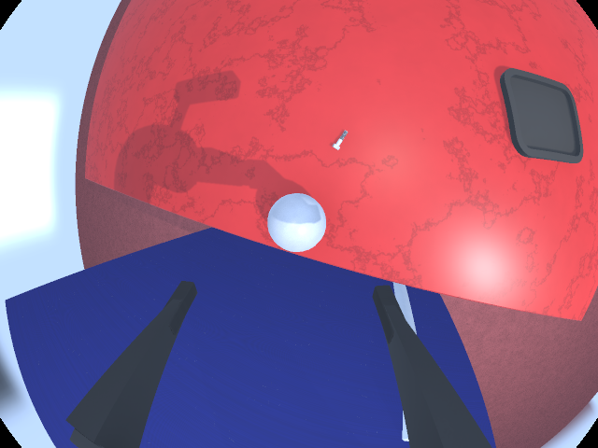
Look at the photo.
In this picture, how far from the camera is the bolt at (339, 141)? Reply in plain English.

The range from the camera to the bolt at (339, 141) is 194 mm.

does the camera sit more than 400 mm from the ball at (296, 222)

No

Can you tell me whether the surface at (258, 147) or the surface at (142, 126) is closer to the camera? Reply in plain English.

From the camera's viewpoint, the closer of the surface at (258, 147) and the surface at (142, 126) is the surface at (258, 147).

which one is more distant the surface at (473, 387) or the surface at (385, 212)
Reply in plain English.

Between the surface at (473, 387) and the surface at (385, 212), the object deeper in the scene is the surface at (473, 387).

